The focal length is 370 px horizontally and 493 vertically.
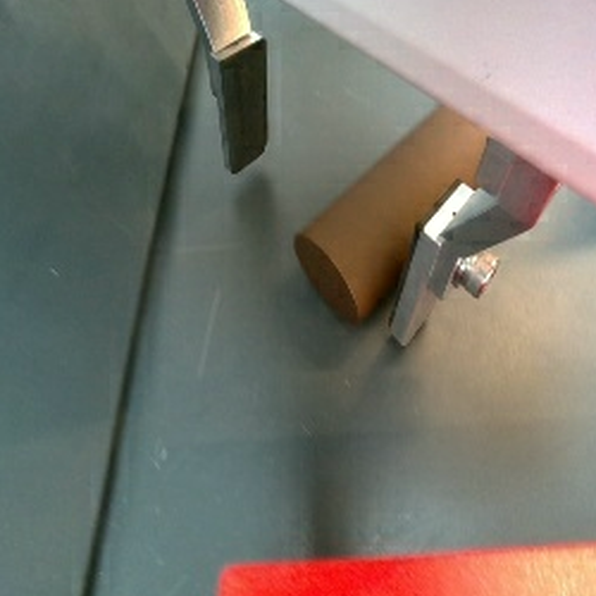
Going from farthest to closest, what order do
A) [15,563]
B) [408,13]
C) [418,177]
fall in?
[418,177], [15,563], [408,13]

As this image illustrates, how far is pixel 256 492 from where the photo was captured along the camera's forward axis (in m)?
0.116

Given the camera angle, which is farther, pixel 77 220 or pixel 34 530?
pixel 77 220

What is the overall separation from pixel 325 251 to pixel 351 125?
0.281ft

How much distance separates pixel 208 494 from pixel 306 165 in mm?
117

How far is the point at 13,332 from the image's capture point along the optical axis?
0.349 ft

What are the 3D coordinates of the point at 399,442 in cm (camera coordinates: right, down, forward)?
(3.3, 3.5, 12.1)

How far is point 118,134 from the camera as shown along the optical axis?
0.156 m

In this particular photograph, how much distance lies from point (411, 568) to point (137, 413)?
10.1cm

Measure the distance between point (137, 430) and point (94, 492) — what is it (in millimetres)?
20

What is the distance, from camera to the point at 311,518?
0.368 ft

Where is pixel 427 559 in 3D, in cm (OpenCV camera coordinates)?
(2.2, 3.3, 6.2)

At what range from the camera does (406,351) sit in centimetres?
13.5

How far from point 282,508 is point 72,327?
80 millimetres

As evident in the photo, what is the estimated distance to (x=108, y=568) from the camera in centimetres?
10.9

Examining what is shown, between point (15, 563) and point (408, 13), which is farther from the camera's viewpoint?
point (15, 563)

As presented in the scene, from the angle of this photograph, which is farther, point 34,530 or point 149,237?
point 149,237

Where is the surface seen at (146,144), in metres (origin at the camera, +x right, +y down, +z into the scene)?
(-0.068, -0.052, 0.166)

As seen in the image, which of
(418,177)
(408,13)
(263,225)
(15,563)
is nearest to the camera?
(408,13)

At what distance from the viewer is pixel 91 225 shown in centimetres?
13.5

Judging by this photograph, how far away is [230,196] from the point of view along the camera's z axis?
0.566 ft

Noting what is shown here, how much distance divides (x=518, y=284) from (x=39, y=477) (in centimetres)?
16.7

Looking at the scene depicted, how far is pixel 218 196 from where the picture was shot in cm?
17.3
